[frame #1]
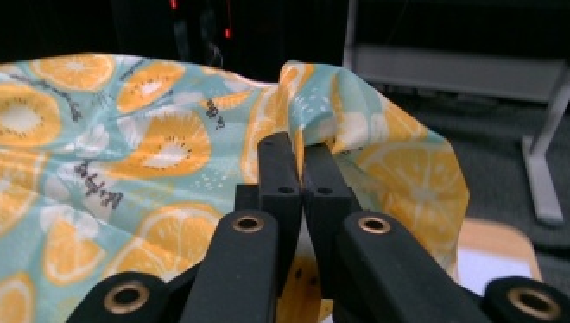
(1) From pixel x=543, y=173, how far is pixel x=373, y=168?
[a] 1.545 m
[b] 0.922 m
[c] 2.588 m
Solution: a
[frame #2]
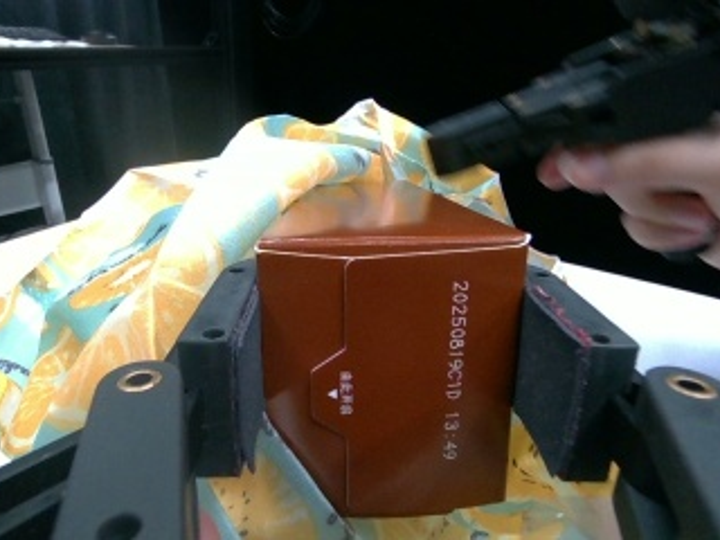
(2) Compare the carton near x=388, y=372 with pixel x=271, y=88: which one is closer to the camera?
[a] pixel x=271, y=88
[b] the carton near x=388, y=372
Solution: b
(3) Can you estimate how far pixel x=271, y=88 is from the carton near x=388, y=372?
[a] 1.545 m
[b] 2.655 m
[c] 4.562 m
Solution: a
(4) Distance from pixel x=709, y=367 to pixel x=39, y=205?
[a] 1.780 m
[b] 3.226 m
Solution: a
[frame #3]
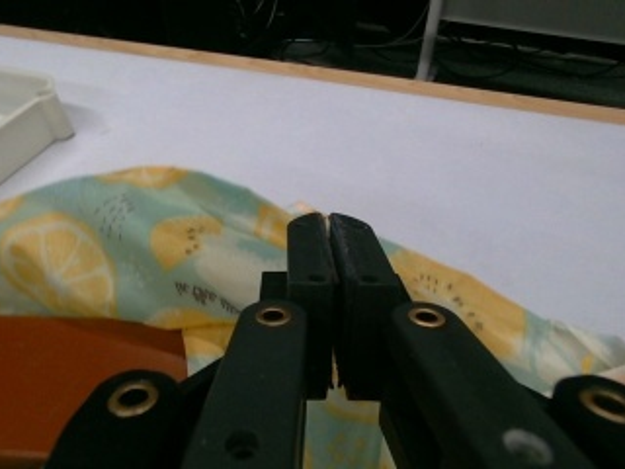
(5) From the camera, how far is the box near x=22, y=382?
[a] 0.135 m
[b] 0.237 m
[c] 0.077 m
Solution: a
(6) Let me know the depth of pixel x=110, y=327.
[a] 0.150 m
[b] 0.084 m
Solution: a
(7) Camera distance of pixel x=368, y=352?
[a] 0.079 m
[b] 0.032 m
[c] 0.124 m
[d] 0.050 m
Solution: a
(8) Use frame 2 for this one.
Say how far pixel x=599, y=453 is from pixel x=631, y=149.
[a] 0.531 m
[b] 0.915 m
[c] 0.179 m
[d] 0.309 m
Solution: c
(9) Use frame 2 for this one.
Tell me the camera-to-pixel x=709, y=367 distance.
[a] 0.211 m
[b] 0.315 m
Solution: b
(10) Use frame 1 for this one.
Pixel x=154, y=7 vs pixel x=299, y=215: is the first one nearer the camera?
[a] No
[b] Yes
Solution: a
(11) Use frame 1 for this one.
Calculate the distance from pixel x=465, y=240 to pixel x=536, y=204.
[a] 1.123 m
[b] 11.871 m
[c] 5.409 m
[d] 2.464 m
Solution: a
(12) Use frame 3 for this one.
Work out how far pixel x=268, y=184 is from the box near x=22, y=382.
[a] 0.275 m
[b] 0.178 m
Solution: b
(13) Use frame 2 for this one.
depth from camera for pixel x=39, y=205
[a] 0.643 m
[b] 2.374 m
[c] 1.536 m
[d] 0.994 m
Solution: c
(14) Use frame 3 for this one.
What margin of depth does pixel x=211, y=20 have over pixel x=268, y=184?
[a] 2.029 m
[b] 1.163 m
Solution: b
